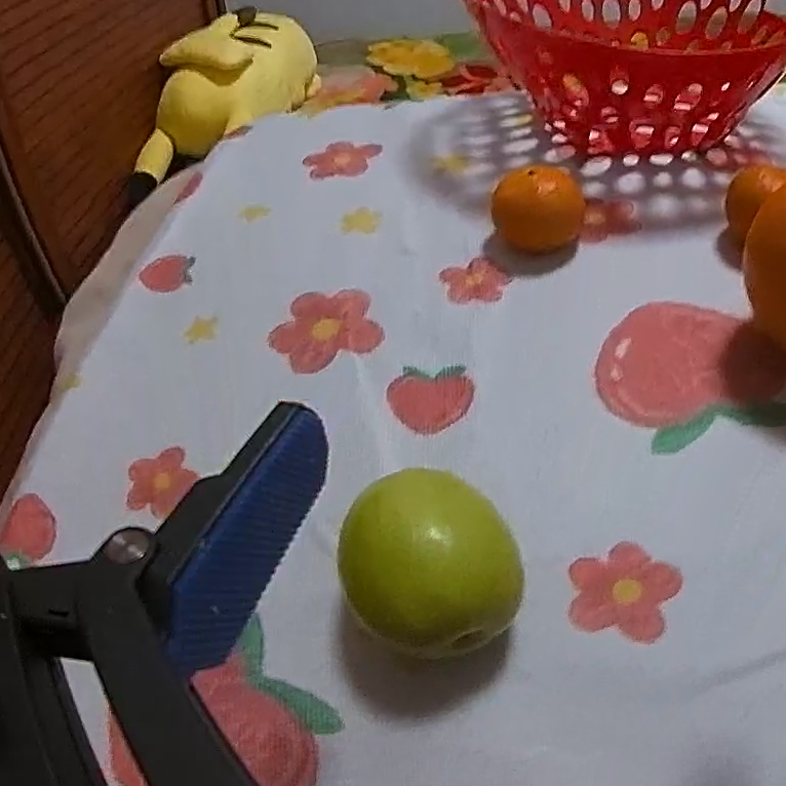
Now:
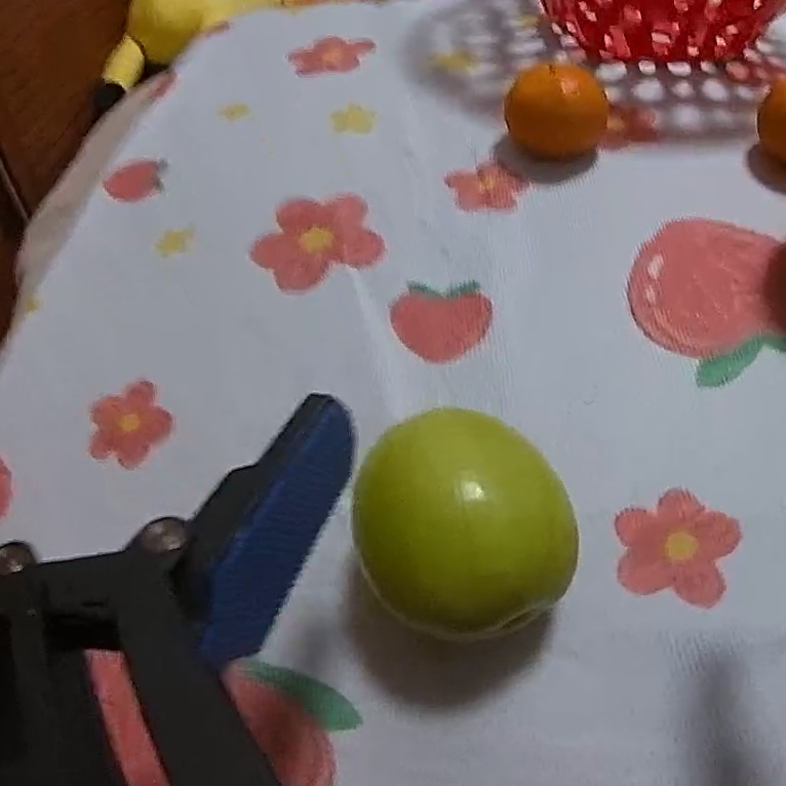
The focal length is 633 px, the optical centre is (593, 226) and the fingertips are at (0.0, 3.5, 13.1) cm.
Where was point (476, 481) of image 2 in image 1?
[432, 522]
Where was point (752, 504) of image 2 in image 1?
[695, 555]
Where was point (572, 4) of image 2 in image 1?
[557, 105]
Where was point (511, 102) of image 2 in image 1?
[495, 203]
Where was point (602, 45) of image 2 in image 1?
[588, 142]
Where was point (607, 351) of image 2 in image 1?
[573, 423]
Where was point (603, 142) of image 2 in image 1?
[584, 235]
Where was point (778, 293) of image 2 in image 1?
[734, 368]
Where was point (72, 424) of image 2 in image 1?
[112, 481]
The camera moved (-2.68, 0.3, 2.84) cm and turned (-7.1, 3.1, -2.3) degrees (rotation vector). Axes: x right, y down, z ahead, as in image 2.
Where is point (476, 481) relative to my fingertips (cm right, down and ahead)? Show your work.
In image 1: (432, 522)
Lens distortion: too large to triangulate
Estimated depth ≈ 11.9 cm
Right of the camera ≈ -2.4 cm
Down from the camera ≈ 5.2 cm
Offset = (right, down, depth) - fingertips = (-2.4, 5.2, 11.9) - (0.0, 3.5, 13.1) = (-2.4, 1.7, -1.2) cm
Between the fingers? maybe
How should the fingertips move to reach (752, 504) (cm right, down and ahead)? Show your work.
In image 1: (695, 555)
Lens distortion: significant, but it mostly cancels in the depth
Corrected for the turn = (695, 555) rotated by (7.1, -3.1, 2.3) degrees = (645, 462)
Parallax in x = 645 - 752 = -107 px
Pixels from centre = 645 - 593 = 52 px
Depth = (focal length × move right - pixels from centre × move ahead) / parallax = (633 × (-2.68) - 52 × 2.84) / (-107) = (-1696.44 - 147.68) / (-107) = -1844.12 / (-107) = 17.2 cm
Right of the camera ≈ 4.8 cm
Down from the camera ≈ 8.4 cm
Offset = (right, down, depth) - fingertips = (4.8, 8.4, 17.2) - (0.0, 3.5, 13.1) = (4.8, 4.9, 4.1) cm
Between the fingers? no
